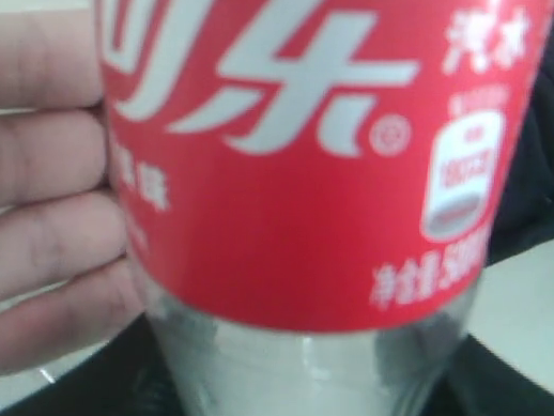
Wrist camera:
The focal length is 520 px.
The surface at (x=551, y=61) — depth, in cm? 19.3 centimetres.
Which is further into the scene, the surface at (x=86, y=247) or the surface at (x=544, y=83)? The surface at (x=544, y=83).
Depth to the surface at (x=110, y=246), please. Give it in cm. 12.6 centimetres.
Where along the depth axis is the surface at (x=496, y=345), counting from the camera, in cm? 34.4 centimetres.
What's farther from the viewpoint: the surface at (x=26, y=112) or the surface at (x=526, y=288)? The surface at (x=526, y=288).
